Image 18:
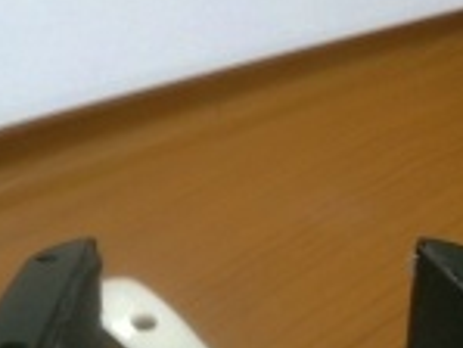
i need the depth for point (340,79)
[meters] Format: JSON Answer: {"estimate_m": 0.273}
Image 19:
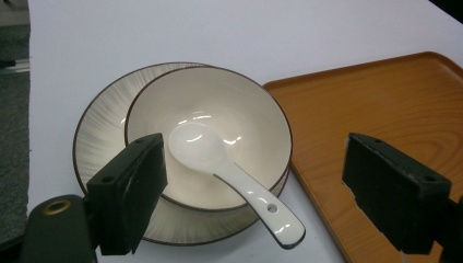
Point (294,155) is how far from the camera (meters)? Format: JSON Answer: {"estimate_m": 0.246}
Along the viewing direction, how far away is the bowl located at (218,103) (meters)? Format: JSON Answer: {"estimate_m": 0.206}
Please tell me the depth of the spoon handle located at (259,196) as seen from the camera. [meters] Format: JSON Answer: {"estimate_m": 0.137}
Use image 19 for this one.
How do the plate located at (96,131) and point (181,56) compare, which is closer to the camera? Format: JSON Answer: {"estimate": "plate located at (96,131)"}
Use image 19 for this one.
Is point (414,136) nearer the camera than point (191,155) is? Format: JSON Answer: {"estimate": false}
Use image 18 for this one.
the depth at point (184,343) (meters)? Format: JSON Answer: {"estimate_m": 0.135}
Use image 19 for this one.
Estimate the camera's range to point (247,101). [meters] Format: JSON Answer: {"estimate_m": 0.199}
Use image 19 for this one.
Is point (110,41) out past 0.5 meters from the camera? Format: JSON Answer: {"estimate": false}
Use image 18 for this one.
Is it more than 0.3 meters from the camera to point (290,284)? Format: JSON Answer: {"estimate": false}
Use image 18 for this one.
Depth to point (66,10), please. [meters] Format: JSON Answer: {"estimate_m": 0.261}
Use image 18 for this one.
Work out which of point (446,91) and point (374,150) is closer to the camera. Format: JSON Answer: {"estimate": "point (374,150)"}
